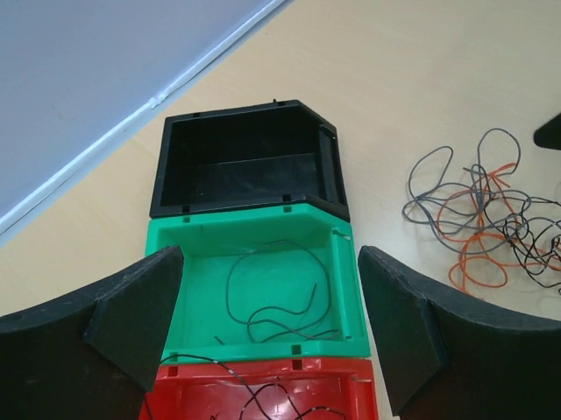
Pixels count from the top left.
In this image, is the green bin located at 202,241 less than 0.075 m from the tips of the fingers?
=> Nope
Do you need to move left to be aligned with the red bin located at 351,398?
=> Nope
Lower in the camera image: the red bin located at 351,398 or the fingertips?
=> The red bin located at 351,398
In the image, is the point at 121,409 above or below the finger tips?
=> Below
